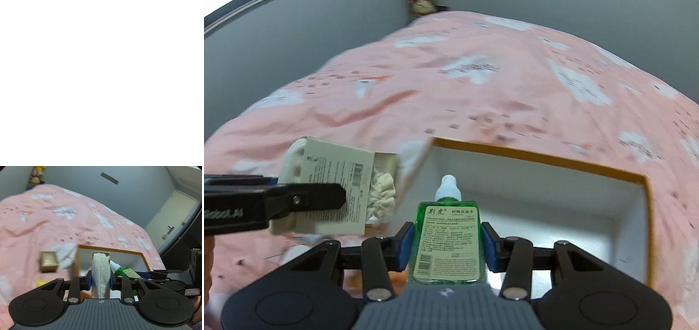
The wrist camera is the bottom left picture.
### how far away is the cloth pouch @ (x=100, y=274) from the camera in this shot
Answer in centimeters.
11.9 centimeters

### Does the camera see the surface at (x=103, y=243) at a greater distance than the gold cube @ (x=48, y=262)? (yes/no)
yes

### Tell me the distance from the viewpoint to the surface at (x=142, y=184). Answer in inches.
66.9 inches

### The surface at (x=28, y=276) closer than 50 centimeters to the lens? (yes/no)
yes

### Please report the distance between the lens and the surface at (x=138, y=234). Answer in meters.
1.085 meters

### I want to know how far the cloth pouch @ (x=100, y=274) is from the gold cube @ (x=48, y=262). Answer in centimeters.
21.4 centimeters

